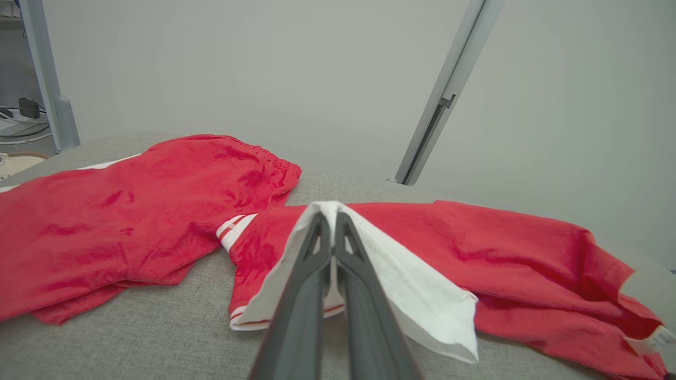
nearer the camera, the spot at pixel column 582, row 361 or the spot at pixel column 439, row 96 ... The spot at pixel column 582, row 361
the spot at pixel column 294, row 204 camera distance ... 0.293 m
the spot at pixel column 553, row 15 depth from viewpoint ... 0.530 m
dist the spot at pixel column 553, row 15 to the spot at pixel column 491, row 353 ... 0.719 m
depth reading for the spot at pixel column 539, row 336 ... 0.196 m
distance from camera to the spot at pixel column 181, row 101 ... 0.666 m
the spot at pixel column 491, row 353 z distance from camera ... 0.196 m
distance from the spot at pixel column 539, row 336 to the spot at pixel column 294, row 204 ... 0.252 m
